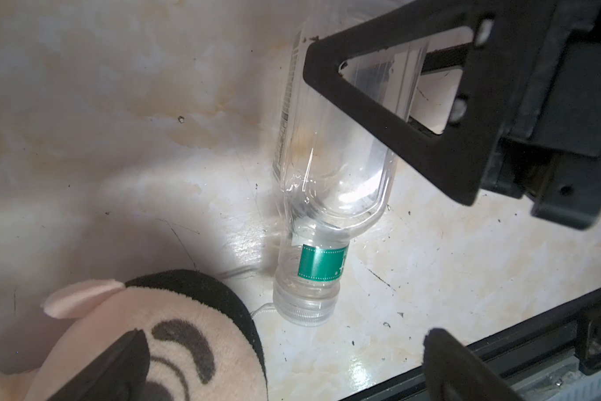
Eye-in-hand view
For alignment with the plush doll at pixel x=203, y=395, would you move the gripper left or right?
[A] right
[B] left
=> B
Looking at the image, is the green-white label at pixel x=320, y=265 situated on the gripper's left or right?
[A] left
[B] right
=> B
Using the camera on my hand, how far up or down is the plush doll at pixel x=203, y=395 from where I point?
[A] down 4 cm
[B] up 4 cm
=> A
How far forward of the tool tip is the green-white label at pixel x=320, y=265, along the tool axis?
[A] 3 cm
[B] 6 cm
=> B
